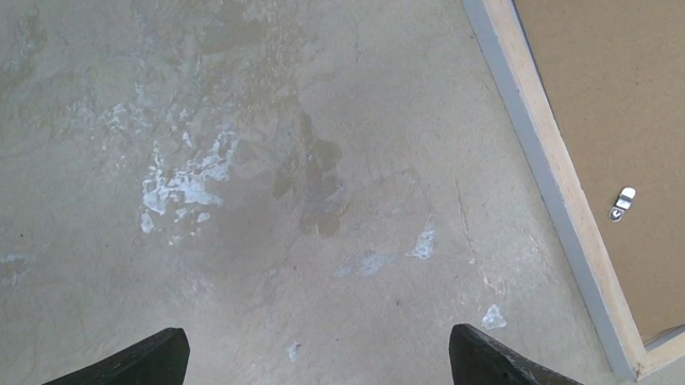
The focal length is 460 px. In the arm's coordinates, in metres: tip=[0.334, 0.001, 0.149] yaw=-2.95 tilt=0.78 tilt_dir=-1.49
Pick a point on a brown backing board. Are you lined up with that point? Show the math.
Brown backing board: pixel (662, 71)
Where the gripper would land if lowered straight down: (305, 287)
Offset right in the picture ≈ 0.212 m
Offset up in the picture ≈ 0.131 m
Picture right, in the arm's axes = (cos(yaw), sin(yaw)) = (cos(-2.95), sin(-2.95)) = (-0.982, -0.190)
Picture up, in the arm's axes = (-sin(yaw), cos(yaw)) = (0.190, -0.982)
Move = offset right · picture right + offset up · picture up = 0.212 · (-0.982, -0.190) + 0.131 · (0.190, -0.982) = (-0.183, -0.169) m
Goal = tip + move = (0.334, 0.001) + (-0.183, -0.169) = (0.151, -0.168) m
Length of the move = √((-0.183)² + (-0.169)²) = 0.249 m
Lined up (within 0.02 m)? 0.249 ≥ 0.02, so no
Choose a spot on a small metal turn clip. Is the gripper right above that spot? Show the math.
Small metal turn clip: pixel (624, 200)
Where the gripper would land if lowered straight down: (305, 287)
Offset right in the picture ≈ 0.199 m
Offset up in the picture ≈ 0.054 m
Picture right, in the arm's axes = (cos(yaw), sin(yaw)) = (cos(-2.95), sin(-2.95)) = (-0.982, -0.190)
Picture up, in the arm's axes = (-sin(yaw), cos(yaw)) = (0.190, -0.982)
Move = offset right · picture right + offset up · picture up = 0.199 · (-0.982, -0.190) + 0.054 · (0.190, -0.982) = (-0.185, -0.091) m
Goal = tip + move = (0.334, 0.001) + (-0.185, -0.091) = (0.149, -0.090) m
Length of the move = √((-0.185)² + (-0.091)²) = 0.206 m
Lined up (within 0.02 m)? 0.206 ≥ 0.02, so no
